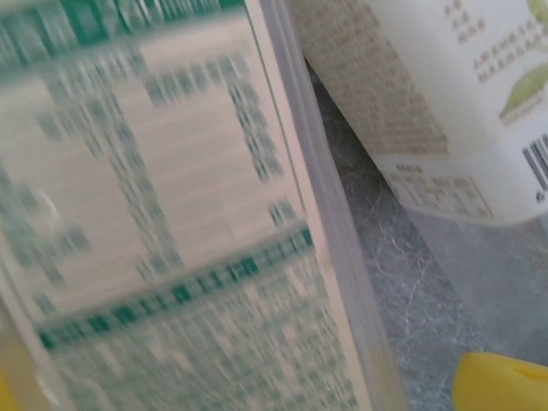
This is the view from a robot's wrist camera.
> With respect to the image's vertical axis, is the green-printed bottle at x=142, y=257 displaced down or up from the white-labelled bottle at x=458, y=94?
down
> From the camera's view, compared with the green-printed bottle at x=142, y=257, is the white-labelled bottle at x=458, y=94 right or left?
right
